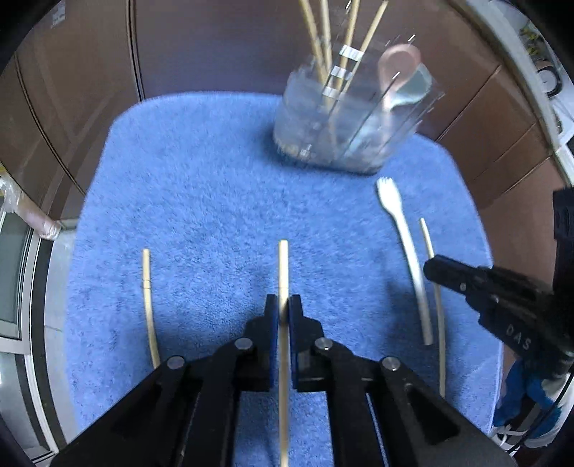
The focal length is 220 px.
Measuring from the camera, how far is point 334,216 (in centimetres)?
20.7

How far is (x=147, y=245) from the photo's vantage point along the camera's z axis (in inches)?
6.21

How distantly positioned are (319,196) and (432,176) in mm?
224

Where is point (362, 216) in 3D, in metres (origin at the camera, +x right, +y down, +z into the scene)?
(0.080, -0.026, 0.215)

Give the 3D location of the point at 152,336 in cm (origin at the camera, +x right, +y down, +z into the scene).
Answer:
(-9.7, 7.0, 13.1)

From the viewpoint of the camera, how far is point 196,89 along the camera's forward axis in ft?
0.800

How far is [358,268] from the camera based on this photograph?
0.190 m

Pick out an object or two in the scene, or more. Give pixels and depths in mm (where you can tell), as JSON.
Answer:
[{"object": "pale wooden chopstick", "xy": [283, 266], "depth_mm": 126}, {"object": "white plastic fork", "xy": [404, 237], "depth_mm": 209}, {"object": "blue towel", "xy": [201, 201], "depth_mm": 183}, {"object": "clear utensil holder", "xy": [344, 119]}]

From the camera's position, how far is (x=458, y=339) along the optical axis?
18.4 cm

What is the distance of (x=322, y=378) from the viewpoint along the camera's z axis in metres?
0.066

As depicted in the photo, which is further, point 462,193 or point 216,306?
point 462,193

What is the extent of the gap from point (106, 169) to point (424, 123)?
1.664 feet

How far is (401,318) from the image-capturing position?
0.180 meters

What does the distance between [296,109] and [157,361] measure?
0.233 metres

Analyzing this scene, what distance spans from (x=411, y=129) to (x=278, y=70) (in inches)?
7.50

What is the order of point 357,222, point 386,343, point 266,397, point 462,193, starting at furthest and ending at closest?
1. point 462,193
2. point 357,222
3. point 386,343
4. point 266,397

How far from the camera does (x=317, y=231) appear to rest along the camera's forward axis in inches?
7.71

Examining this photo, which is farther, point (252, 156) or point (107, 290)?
point (252, 156)
